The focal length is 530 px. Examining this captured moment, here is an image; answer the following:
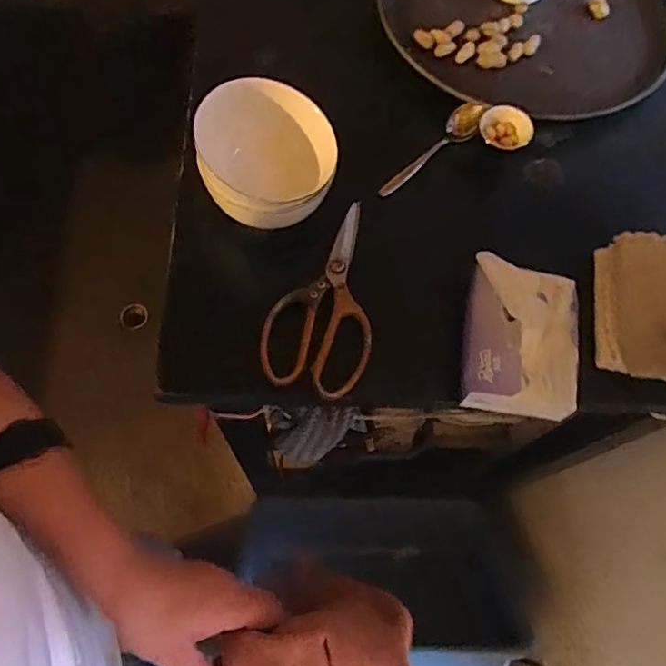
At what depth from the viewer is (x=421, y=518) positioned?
1.179m

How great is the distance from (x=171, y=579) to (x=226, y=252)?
0.318 metres

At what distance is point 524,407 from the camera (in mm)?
462

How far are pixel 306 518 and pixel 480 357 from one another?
86.6 centimetres

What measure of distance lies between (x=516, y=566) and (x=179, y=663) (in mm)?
923

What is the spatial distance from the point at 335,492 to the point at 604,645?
589mm

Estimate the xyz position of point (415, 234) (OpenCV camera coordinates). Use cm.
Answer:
(9.7, -11.1, 64.4)

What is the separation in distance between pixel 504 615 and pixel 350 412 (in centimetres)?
71.7

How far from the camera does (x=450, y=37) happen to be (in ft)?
2.144

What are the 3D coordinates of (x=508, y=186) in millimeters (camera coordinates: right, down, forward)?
(194, -158, 615)

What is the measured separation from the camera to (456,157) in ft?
2.024

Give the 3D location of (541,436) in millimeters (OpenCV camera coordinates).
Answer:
(423, 218, 1081)

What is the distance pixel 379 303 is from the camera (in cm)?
66.6

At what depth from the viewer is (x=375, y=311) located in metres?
0.671

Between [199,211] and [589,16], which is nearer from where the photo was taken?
[199,211]

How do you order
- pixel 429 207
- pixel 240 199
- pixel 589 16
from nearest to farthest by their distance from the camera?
pixel 240 199 → pixel 429 207 → pixel 589 16

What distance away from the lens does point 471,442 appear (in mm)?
1145

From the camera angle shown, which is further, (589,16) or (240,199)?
(589,16)

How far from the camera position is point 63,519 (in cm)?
34.9

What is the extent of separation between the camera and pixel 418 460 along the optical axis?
1.185m

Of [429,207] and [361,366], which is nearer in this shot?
[361,366]

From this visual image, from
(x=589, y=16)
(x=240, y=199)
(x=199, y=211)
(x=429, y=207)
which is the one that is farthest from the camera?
(x=589, y=16)

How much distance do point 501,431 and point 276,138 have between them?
0.824m
